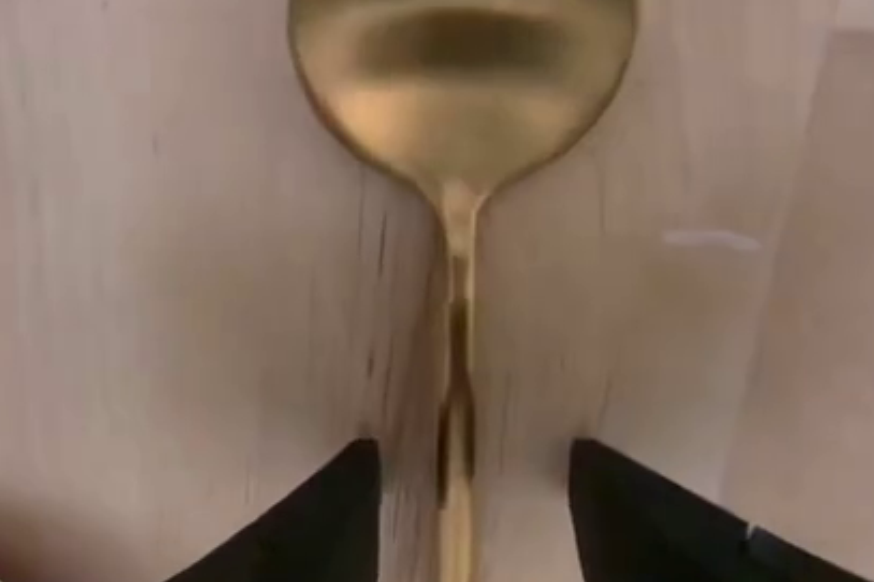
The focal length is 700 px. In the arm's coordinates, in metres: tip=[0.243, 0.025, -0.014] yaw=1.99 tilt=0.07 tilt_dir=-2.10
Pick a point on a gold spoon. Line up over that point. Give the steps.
Gold spoon: pixel (458, 82)
Going straight down, the gripper lands at: (488, 463)
Error right in the image: about -0.006 m
Error up in the image: about 0.056 m
Image right, in the arm's axes = (cos(yaw), sin(yaw)) = (cos(1.99), sin(1.99)) = (-0.407, 0.913)
Image up, in the arm's axes = (-sin(yaw), cos(yaw)) = (-0.913, -0.407)
Move = error right * image right + error up * image up = -0.006 * (-0.407, 0.913) + 0.056 * (-0.913, -0.407) = (-0.049, -0.028) m
Goal = tip + move = (0.243, 0.025) + (-0.049, -0.028) = (0.194, -0.003) m
Distance to move = sqrt((-0.049)^2 + (-0.028)^2) = 0.056 m
Lined up before the move (within 0.02 m)? 0.056 >= 0.02, so no
